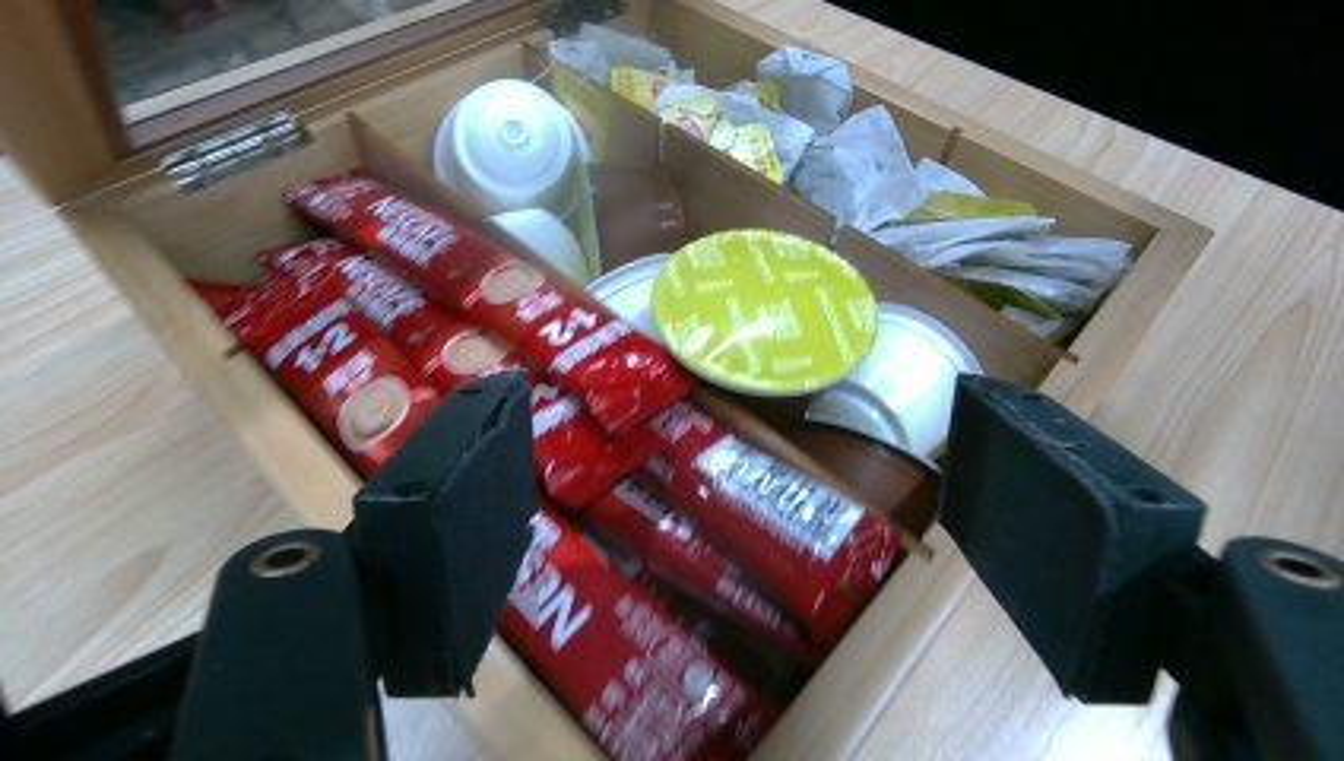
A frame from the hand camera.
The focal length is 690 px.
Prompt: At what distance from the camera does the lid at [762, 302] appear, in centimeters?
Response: 16 cm

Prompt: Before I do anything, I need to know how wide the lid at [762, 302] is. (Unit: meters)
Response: 0.05 m

